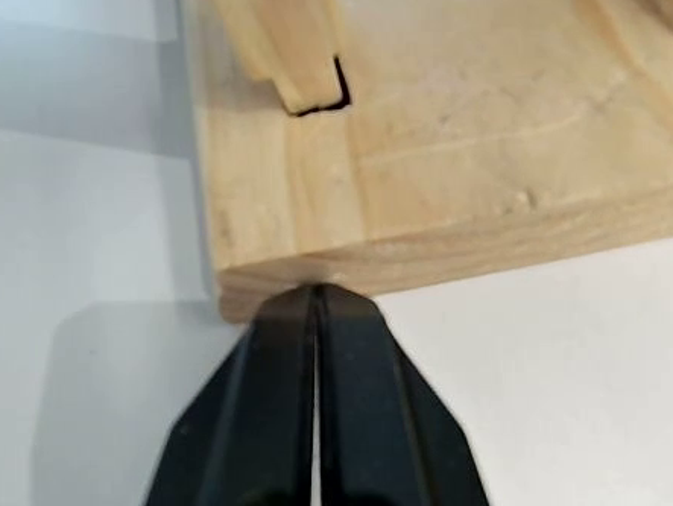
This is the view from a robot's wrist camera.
From the lens, the spot at (587, 272) is about 4.3 inches away.
From the lens, the spot at (208, 81) is about 4.2 inches away.
The 3D distance between the spot at (34, 330) and the spot at (208, 81) comes to 2.7 inches.
Relative to the camera, the spot at (160, 286) sits at a depth of 4.0 inches.
The vector from the spot at (140, 348) to the spot at (647, 442) has a length of 4.2 inches.
